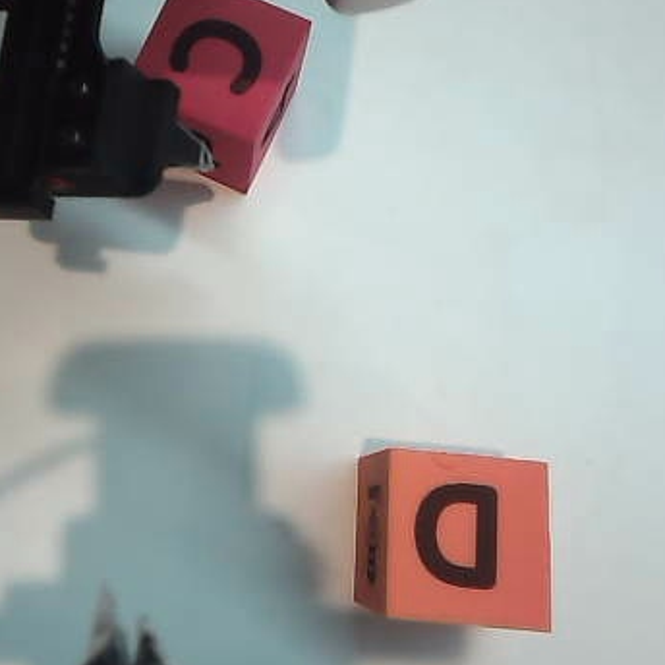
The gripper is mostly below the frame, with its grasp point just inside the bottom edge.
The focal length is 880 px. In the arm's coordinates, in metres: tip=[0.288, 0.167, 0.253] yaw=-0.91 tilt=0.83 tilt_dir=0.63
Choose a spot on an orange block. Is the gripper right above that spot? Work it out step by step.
Orange block: at (455, 532)
Spot straight below the gripper: (169, 590)
Offset right in the picture ~ 0.088 m
Offset up in the picture ~ 0.020 m
Picture right, in the arm's axes = (cos(yaw), sin(yaw)) = (cos(-0.91), sin(-0.91)) = (0.614, -0.790)
Picture up, in the arm's axes = (-sin(yaw), cos(yaw)) = (0.790, 0.614)
Move = offset right * picture right + offset up * picture up = 0.088 * (0.614, -0.790) + 0.020 * (0.790, 0.614) = (0.070, -0.057) m
New position = tip + move = (0.288, 0.167) + (0.070, -0.057) = (0.358, 0.110) m
Length of the move = sqrt(0.070**2 + (-0.057)**2) = 0.090 m
Lined up (within 0.02 m)? 0.090 >= 0.02, so no
